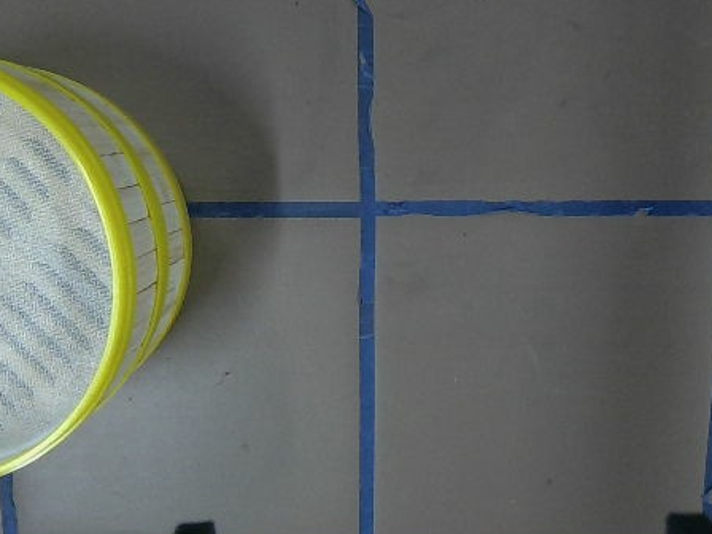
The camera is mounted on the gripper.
Query: Report the depth value at the steamer at x=108, y=315. Answer in millimetres.
Result: around 393 millimeters
Query: What is the distance between the camera and the point at x=191, y=239 in millimetres?
Result: around 476 millimeters
Query: What's the camera depth reading for the point at x=231, y=342 in millimetres?
Result: around 490 millimeters
Query: Please report the distance between the lens and the point at x=463, y=8. Answer in millimetres.
Result: around 452 millimeters
